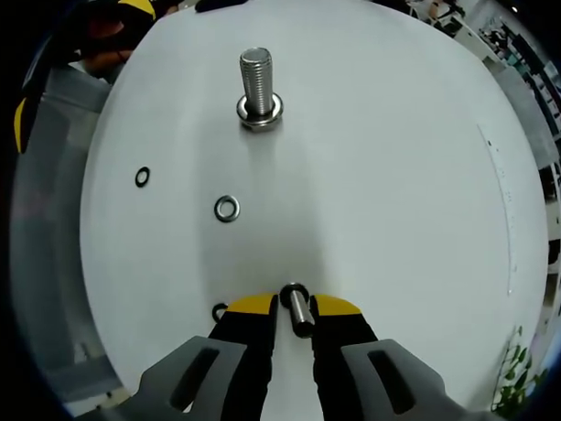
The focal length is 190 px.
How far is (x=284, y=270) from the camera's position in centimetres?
12.6

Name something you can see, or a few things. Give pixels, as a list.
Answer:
- small bolt [296, 310]

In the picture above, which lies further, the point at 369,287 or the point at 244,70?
the point at 369,287

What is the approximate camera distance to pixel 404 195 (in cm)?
13.7

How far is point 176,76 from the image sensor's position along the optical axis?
0.162 meters

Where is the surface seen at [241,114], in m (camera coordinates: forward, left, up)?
(0.132, 0.030, 0.072)

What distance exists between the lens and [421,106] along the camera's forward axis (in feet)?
0.517

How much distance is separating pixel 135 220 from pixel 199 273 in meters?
0.075

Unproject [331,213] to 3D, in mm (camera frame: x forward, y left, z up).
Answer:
(134, -36, -2)

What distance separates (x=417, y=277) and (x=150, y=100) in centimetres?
31.7

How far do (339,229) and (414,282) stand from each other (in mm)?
82

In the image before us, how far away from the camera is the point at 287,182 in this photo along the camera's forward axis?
138 mm

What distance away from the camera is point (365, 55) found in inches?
6.75

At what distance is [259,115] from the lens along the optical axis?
13.1cm

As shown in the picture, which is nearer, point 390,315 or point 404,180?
point 390,315

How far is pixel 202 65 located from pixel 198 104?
6.9cm

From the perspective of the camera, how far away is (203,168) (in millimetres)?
140

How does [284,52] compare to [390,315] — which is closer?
[390,315]
